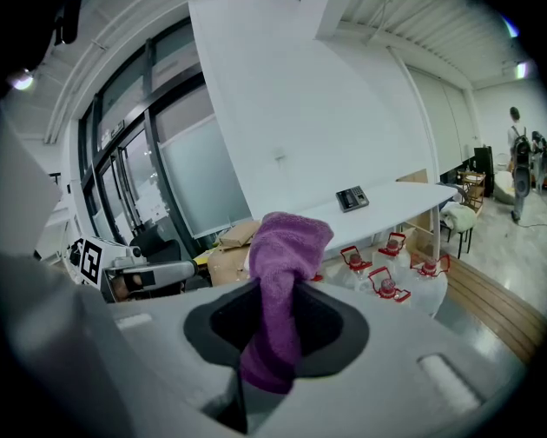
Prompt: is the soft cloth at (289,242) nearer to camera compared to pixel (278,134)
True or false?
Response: True

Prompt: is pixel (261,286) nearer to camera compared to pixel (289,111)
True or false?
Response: True

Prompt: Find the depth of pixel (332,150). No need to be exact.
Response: Around 95 centimetres

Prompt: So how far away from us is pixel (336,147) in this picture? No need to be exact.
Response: Around 94 centimetres

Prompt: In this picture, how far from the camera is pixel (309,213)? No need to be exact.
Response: Around 90 centimetres

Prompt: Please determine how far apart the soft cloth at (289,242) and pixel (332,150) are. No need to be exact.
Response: Around 113 centimetres

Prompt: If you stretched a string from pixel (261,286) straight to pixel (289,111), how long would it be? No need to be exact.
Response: Around 120 centimetres

